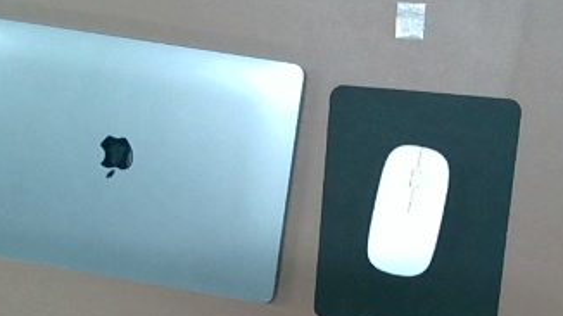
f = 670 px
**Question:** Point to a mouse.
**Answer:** (408, 211)

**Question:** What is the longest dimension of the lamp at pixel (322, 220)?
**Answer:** Lamp not found

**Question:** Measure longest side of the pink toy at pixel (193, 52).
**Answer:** Not found

